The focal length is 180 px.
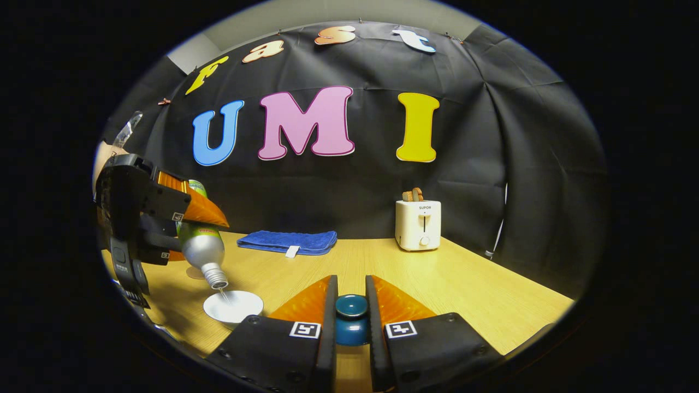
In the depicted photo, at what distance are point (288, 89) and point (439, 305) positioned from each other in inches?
34.89

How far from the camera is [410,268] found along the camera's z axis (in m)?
0.39

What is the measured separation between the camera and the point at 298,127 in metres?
0.59

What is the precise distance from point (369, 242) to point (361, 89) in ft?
2.25

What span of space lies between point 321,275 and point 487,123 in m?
0.86

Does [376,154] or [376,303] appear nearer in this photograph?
[376,303]

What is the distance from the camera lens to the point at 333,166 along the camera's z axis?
0.64 metres

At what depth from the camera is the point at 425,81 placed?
1.647 feet

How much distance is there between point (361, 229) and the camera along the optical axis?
2.349 ft

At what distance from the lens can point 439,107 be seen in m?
0.53

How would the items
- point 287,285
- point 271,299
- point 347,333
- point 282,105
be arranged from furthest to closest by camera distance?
point 282,105 → point 287,285 → point 271,299 → point 347,333

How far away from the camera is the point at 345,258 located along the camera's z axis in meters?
0.49

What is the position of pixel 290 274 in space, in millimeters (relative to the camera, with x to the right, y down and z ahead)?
(-143, 196, 368)

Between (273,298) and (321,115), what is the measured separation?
25.83 inches

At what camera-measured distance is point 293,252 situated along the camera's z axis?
1.685ft

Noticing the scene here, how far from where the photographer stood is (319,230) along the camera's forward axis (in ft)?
2.36

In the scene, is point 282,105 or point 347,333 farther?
point 282,105

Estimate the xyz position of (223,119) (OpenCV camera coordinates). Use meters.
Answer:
(-0.567, -0.414, 0.541)

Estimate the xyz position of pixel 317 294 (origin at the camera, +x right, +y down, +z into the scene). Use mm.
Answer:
(-22, 70, 101)

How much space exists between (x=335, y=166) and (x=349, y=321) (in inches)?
24.04

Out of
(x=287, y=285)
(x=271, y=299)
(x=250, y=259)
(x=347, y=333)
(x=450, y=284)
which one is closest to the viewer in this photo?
(x=347, y=333)

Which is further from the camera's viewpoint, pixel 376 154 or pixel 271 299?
pixel 376 154

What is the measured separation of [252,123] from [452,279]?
88.8 centimetres
